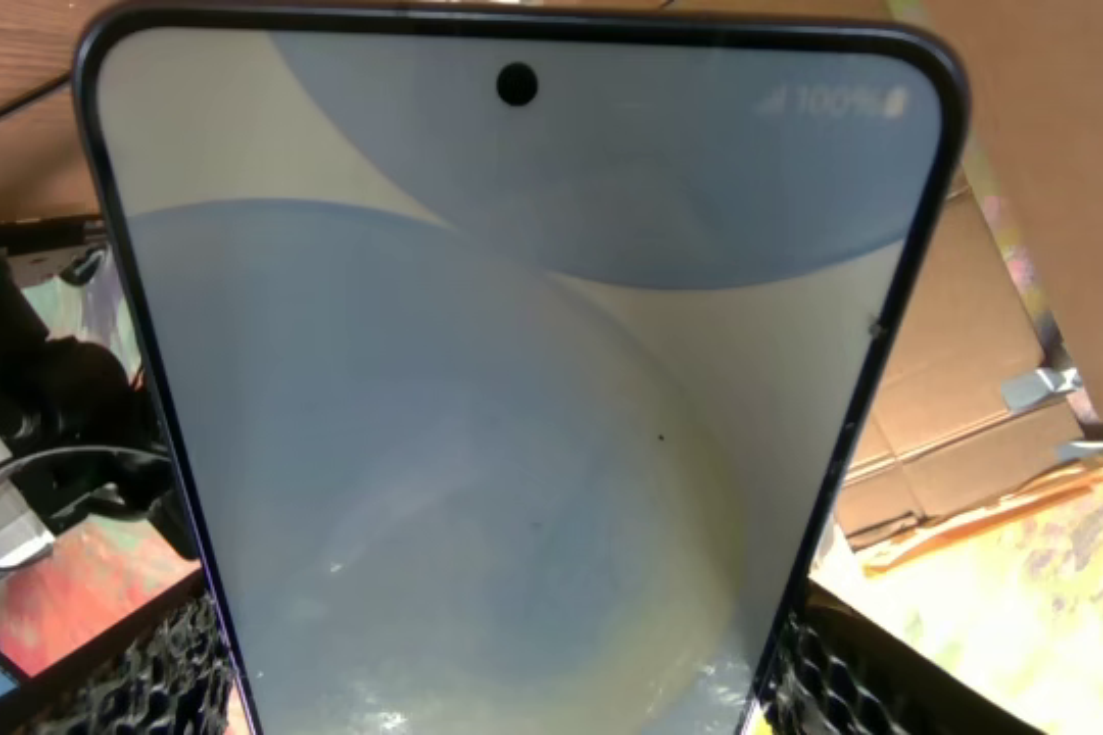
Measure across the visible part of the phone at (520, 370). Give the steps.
True size ≈ 7.6 cm
Endpoints: (148, 370), (879, 370)
Size in pixels = 879 - 148 = 731 px
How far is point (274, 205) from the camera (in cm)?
6.3
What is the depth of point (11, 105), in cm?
35.9
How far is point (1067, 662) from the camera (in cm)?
94.6
